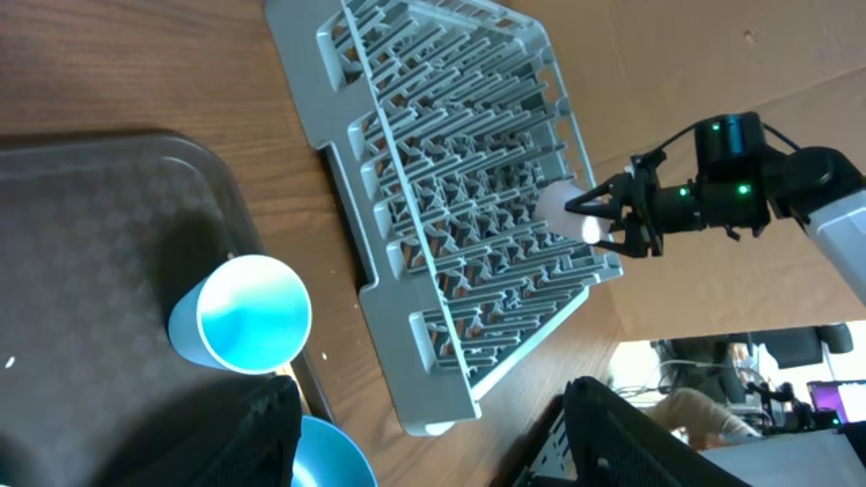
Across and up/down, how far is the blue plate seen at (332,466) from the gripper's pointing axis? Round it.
The sideways and vertical offset from the gripper's axis to the blue plate seen at (332,466) is 9 cm to the left and 25 cm down.

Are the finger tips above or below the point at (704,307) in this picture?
The finger tips appear below the point at (704,307) in the picture.

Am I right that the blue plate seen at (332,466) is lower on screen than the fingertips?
Yes.

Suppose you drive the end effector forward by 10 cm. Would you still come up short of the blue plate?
Yes.

